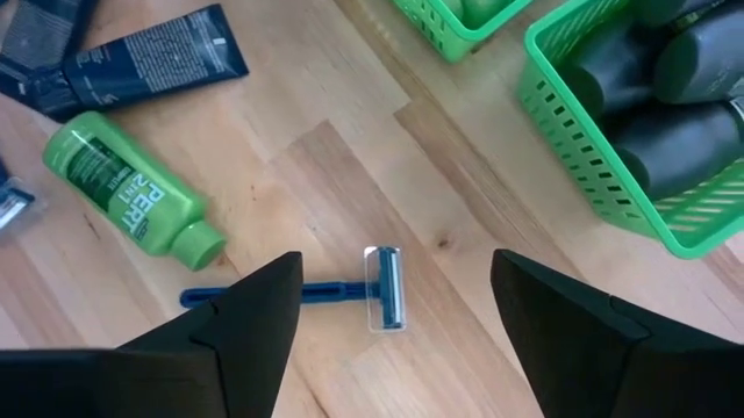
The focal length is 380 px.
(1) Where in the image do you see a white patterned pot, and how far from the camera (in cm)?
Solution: This photo doesn't show any white patterned pot.
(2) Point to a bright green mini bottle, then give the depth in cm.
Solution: 128,197, 18.3 centimeters
